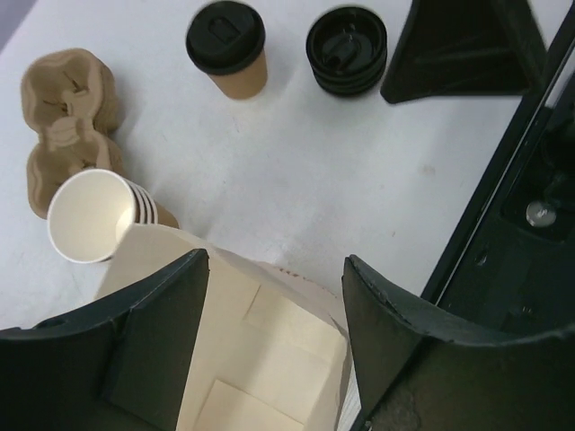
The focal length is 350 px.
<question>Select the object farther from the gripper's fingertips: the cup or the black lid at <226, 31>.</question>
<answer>the black lid</answer>
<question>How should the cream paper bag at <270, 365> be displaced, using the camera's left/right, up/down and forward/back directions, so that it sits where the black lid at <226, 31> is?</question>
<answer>left 0.045 metres, up 0.362 metres, back 0.030 metres</answer>
